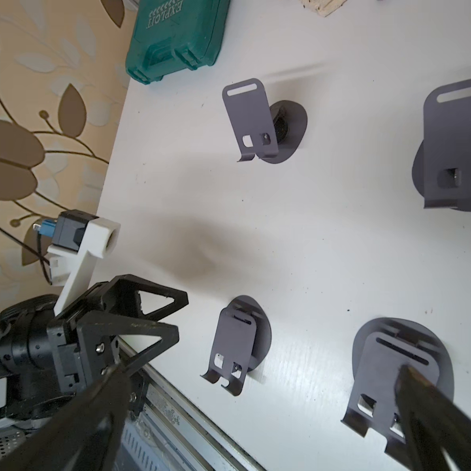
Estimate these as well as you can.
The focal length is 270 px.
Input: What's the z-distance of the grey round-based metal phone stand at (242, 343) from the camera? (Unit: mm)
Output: ~322 millimeters
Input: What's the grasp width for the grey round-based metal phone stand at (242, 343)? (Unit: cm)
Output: ~7.0 centimeters
